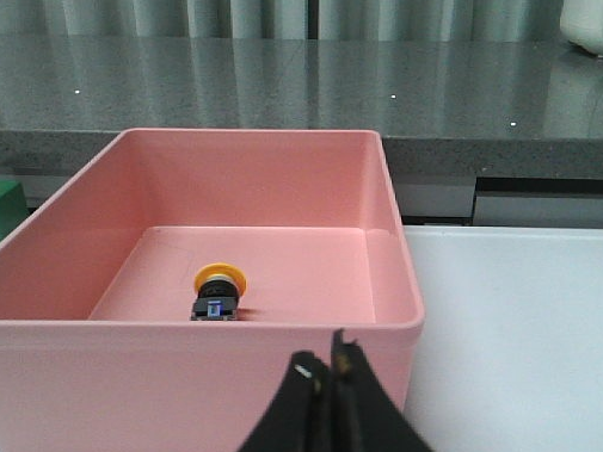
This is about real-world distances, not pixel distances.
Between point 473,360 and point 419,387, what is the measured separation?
49mm

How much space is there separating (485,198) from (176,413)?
0.39 m

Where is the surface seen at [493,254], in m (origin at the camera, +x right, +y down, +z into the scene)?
(0.177, 0.026, 0.537)

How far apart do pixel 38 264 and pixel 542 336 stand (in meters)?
0.35

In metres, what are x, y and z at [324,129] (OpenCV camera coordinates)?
(0.021, -0.089, 0.543)

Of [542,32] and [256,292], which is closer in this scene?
[256,292]

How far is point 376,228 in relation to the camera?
1.571 feet

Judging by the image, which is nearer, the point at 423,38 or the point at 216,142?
the point at 216,142

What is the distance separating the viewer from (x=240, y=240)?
0.56 m

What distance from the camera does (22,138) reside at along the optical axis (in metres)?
0.59

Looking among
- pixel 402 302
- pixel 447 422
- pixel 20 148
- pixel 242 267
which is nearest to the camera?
pixel 402 302

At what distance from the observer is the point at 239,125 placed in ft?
1.95

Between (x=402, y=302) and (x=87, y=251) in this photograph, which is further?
(x=87, y=251)

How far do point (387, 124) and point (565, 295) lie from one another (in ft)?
0.78

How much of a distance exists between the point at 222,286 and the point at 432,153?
0.840ft

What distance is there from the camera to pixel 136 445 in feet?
1.03

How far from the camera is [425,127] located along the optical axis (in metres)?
0.59

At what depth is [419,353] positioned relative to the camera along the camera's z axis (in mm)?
408

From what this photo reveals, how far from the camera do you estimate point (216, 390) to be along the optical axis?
0.957 ft

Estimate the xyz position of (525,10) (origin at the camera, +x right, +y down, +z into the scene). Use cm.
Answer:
(41.8, -40.1, 109.6)

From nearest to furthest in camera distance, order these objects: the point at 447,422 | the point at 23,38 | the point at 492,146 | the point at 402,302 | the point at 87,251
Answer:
the point at 402,302 → the point at 447,422 → the point at 87,251 → the point at 492,146 → the point at 23,38

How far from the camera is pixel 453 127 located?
58.6 cm

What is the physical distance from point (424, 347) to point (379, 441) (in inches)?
13.72
